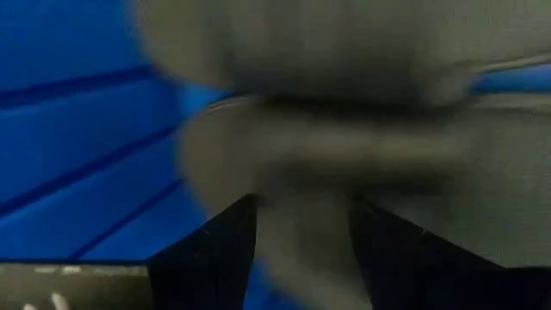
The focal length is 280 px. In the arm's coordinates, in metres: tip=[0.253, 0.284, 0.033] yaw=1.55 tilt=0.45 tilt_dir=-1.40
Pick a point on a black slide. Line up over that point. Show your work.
Black slide: at (303, 250)
Going straight down, the gripper lands at: (308, 199)
Error right in the image ≈ 0.000 m
Error up in the image ≈ -0.027 m
Image right, in the arm's axes = (cos(yaw), sin(yaw)) = (cos(1.55), sin(1.55)) = (0.021, 1.000)
Image up, in the arm's axes = (-sin(yaw), cos(yaw)) = (-1.000, 0.021)
Move = error right × image right + error up × image up = 0.000 × (0.021, 1.000) + (-0.027) × (-1.000, 0.021) = (0.027, -0.001) m
New position = tip + move = (0.253, 0.284) + (0.027, -0.001) = (0.280, 0.283) m
Length of the move = √(0.027² + (-0.001)²) = 0.027 m
Lined up to begin with (within 0.02 m)? 0.027 ≥ 0.02, so no
